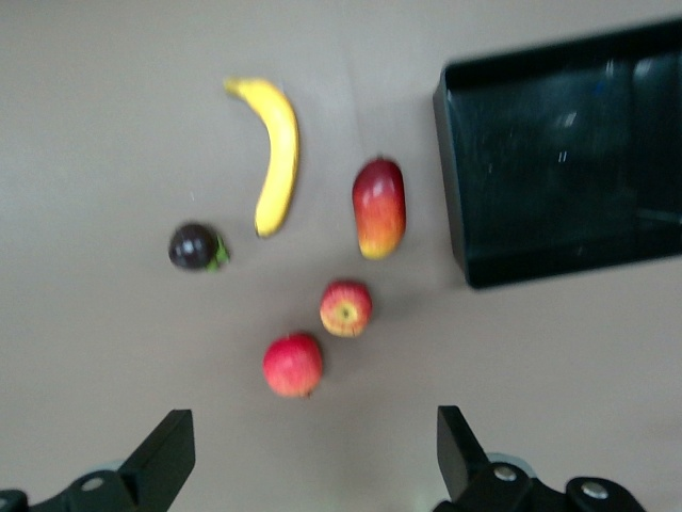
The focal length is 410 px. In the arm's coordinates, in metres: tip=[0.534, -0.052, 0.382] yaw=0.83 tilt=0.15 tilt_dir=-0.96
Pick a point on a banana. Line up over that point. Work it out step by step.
Banana: pixel (259, 93)
Going straight down, the gripper lands at: (345, 238)
Offset right in the picture ≈ -0.097 m
Offset up in the picture ≈ 0.180 m
Picture right, in the arm's axes = (cos(yaw), sin(yaw)) = (cos(0.83), sin(0.83)) = (0.675, 0.738)
Picture up, in the arm's axes = (-sin(yaw), cos(yaw)) = (-0.738, 0.675)
Move = offset right × picture right + offset up × picture up = -0.097 × (0.675, 0.738) + 0.180 × (-0.738, 0.675) = (-0.198, 0.050) m
New position = tip + move = (0.534, -0.052) + (-0.198, 0.050) = (0.336, -0.002) m
Distance to move = √((-0.198)² + 0.050²) = 0.204 m
Already lined up (within 0.02 m)? 0.204 ≥ 0.02, so no
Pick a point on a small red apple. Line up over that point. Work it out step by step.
Small red apple: pixel (346, 301)
Going straight down, the gripper lands at: (345, 238)
Offset right in the picture ≈ 0.002 m
Offset up in the picture ≈ -0.065 m
Picture right, in the arm's axes = (cos(yaw), sin(yaw)) = (cos(0.83), sin(0.83)) = (0.675, 0.738)
Picture up, in the arm's axes = (-sin(yaw), cos(yaw)) = (-0.738, 0.675)
Move = offset right × picture right + offset up × picture up = 0.002 × (0.675, 0.738) + (-0.065) × (-0.738, 0.675) = (0.049, -0.042) m
New position = tip + move = (0.534, -0.052) + (0.049, -0.042) = (0.583, -0.094) m
Distance to move = √(0.049² + (-0.042)²) = 0.065 m
Already lined up (within 0.02 m)? 0.065 ≥ 0.02, so no
